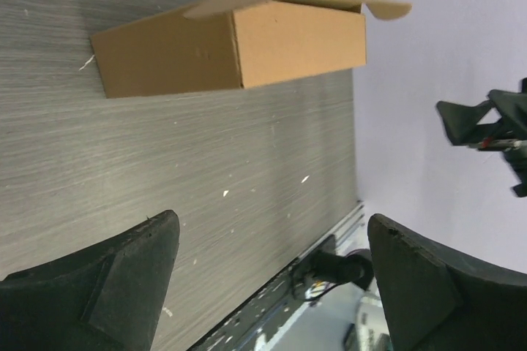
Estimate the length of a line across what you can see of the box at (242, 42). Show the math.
Physical span ≈ 30.5 cm
Opposite edges: (95, 54), (364, 33)
Apparent span = √((364 - 95)² + (54 - 33)²) = 270 px
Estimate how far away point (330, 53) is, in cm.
32.9
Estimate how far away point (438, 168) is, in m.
0.808
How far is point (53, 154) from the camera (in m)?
0.286
